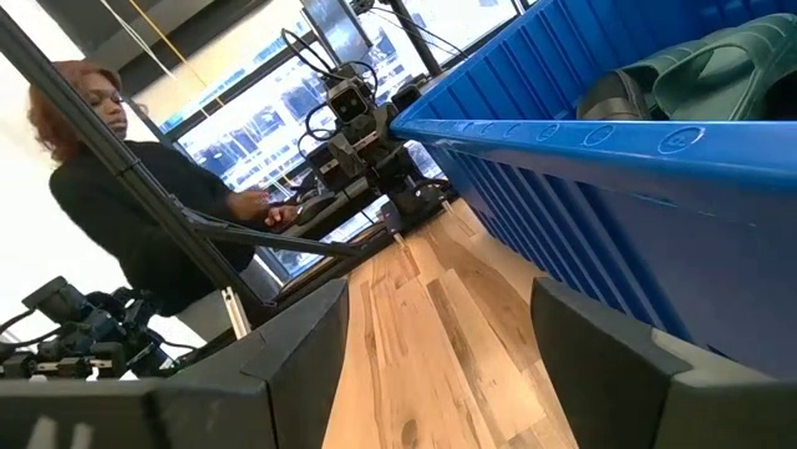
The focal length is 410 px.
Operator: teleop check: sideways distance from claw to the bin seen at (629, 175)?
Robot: Right by 2.2 inches
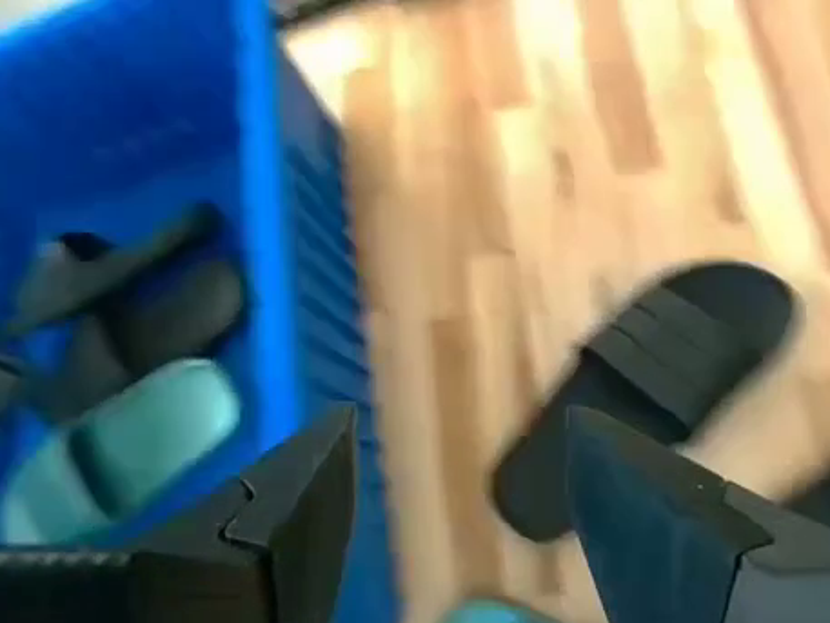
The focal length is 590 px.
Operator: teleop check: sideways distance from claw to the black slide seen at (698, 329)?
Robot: Right by 7.0 inches
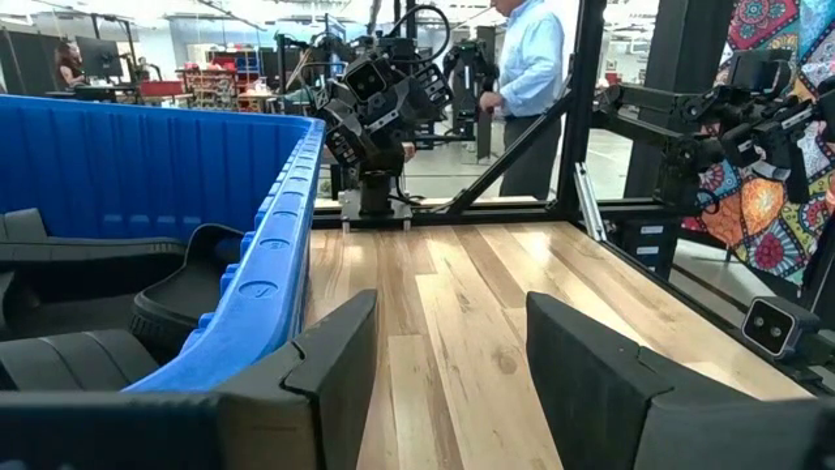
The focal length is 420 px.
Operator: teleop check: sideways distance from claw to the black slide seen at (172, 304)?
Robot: Left by 7.9 inches
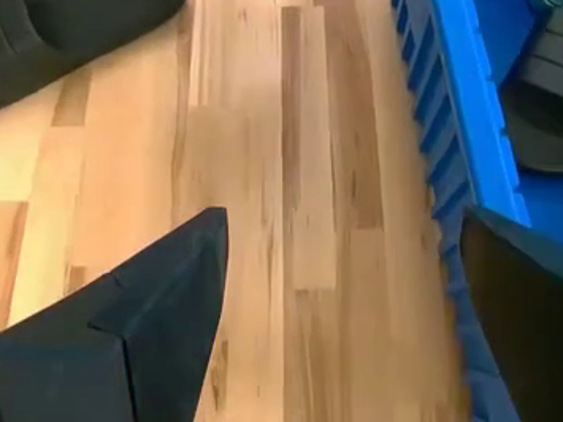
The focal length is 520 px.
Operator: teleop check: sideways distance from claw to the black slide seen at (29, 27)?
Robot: Left by 9.6 inches
